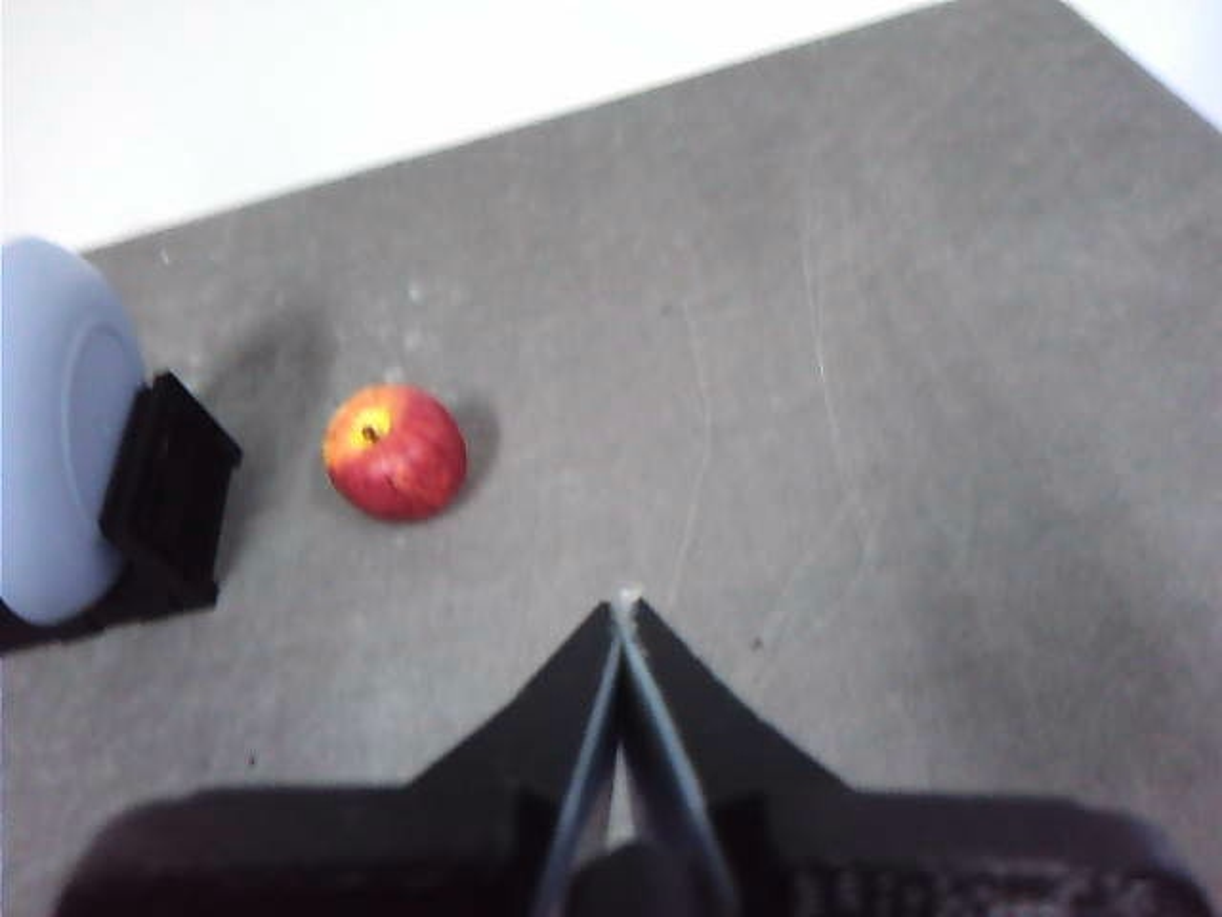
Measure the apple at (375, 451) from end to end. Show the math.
True span ≈ 7.3 cm
Opposite edges: (323, 451), (464, 451)
Span in the image = 464 − 323 = 141 px
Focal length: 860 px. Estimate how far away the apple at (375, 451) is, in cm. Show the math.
Depth = focal length × true span / span in the image = 860 × 7.3 / 141 = 44.5 cm
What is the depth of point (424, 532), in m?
0.48
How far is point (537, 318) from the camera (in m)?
0.58
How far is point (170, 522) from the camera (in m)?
0.47
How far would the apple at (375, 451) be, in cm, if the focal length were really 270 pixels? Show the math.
Depth = focal length × true span / span in the image = 270 × 7.3 / 141 = 14.0 cm
